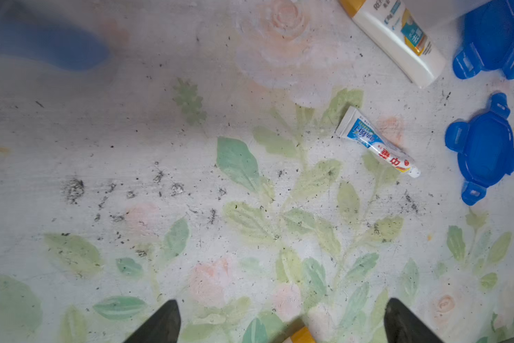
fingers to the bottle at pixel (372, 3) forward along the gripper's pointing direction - 18.9 centimeters.
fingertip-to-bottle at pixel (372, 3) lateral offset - 7.8 centimeters right.
